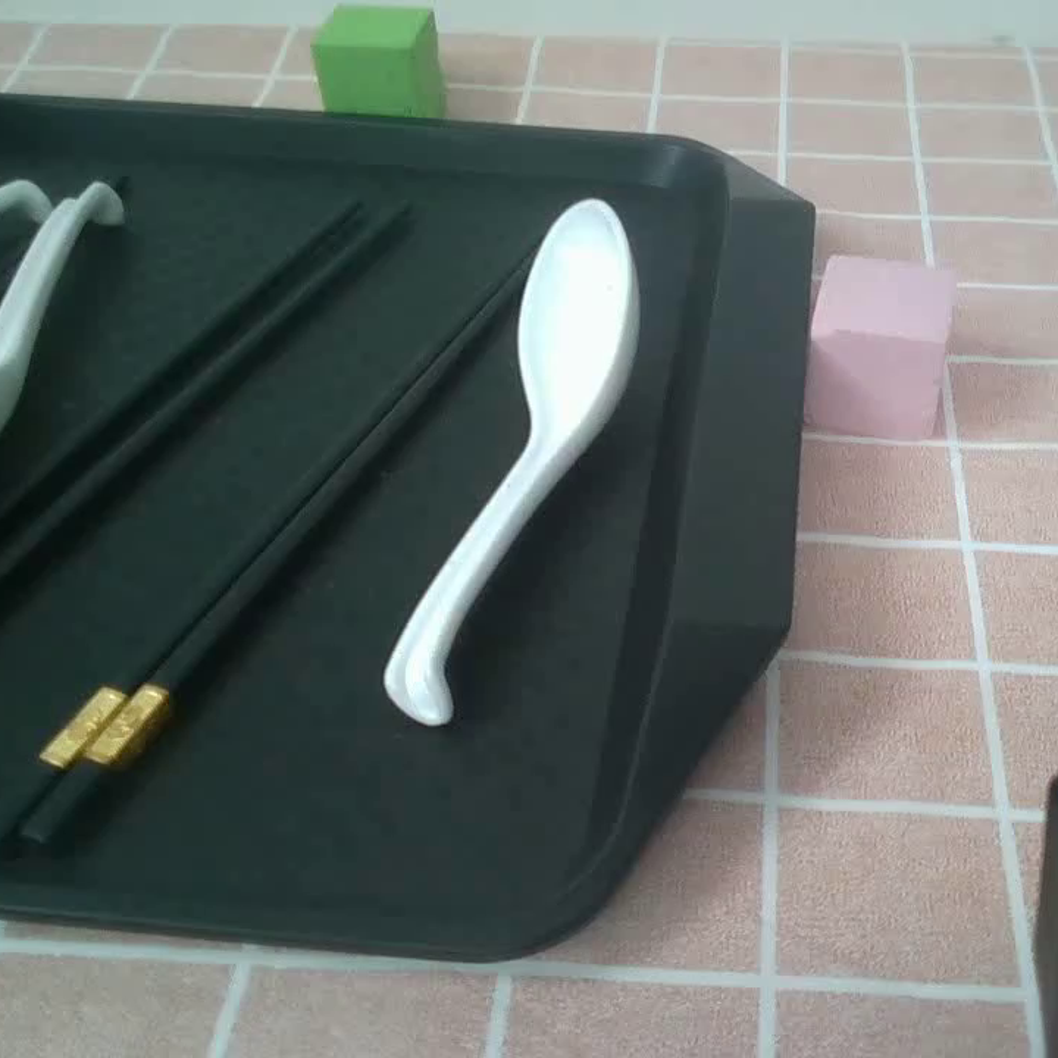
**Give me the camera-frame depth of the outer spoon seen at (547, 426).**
34.4 cm or so.

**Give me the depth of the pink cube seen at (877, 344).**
35.1 cm or so.

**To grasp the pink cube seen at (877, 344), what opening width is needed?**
I'd estimate 3.6 cm.

